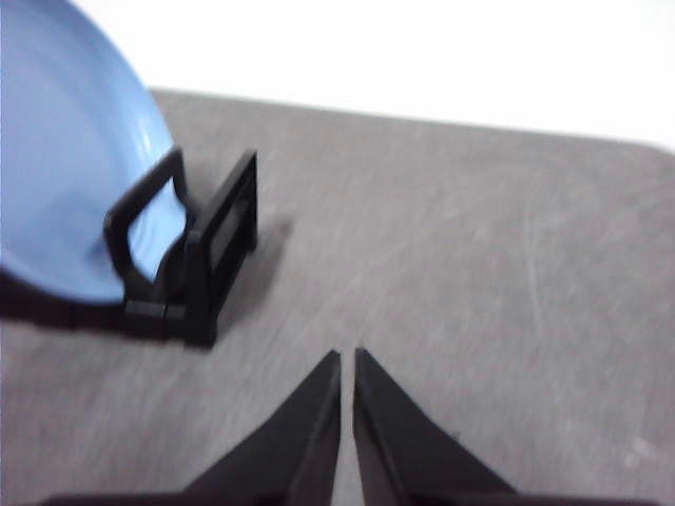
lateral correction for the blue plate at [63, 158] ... Left.
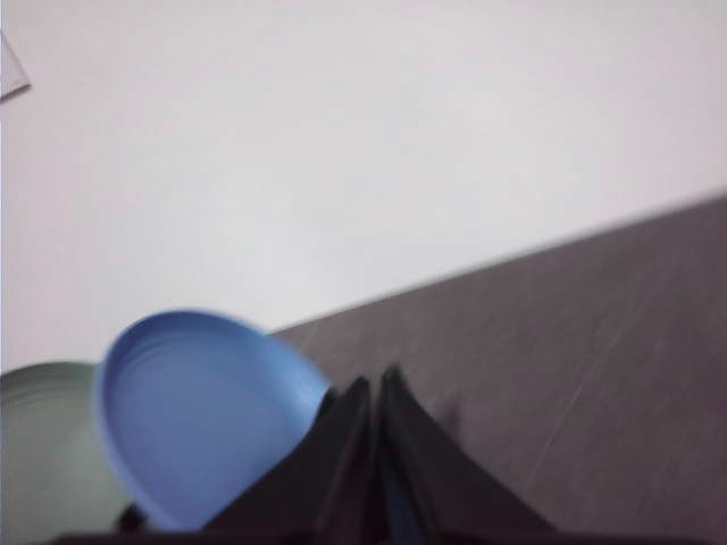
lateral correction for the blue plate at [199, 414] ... Left.
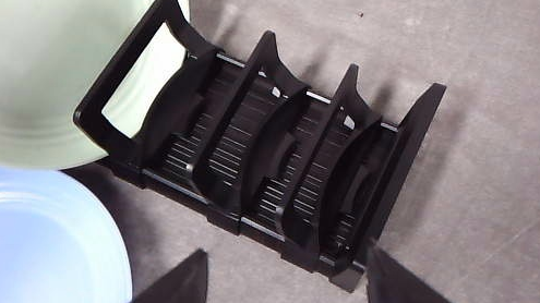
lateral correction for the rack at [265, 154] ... Left.
